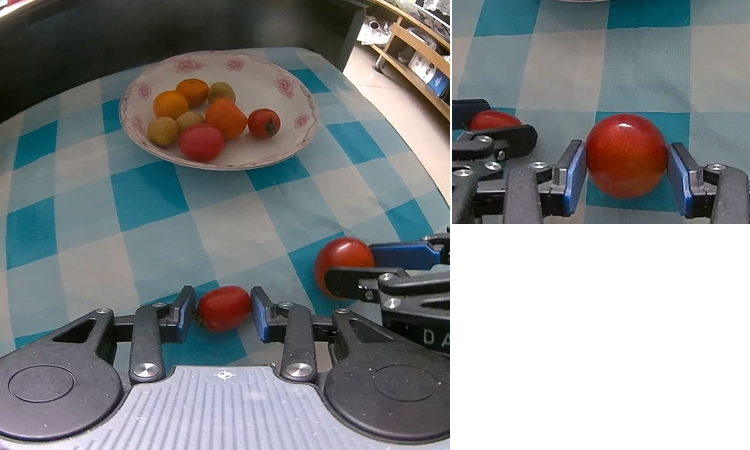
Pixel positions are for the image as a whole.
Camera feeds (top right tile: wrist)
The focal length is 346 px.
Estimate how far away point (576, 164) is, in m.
0.115
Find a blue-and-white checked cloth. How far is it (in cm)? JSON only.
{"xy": [716, 49], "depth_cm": 20.8}
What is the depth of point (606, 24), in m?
0.234
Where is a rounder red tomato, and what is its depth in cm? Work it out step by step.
Pixel: (627, 155)
Opposite edges: (624, 113), (629, 199)
Span in the image = sqrt((629 - 624)**2 + (199 - 113)**2) = 86 px
Physical span ~ 3.7 cm
Depth = focal length * physical span / span in the image = 346 * 3.7 / 86 = 14.9 cm
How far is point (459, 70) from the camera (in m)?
0.247
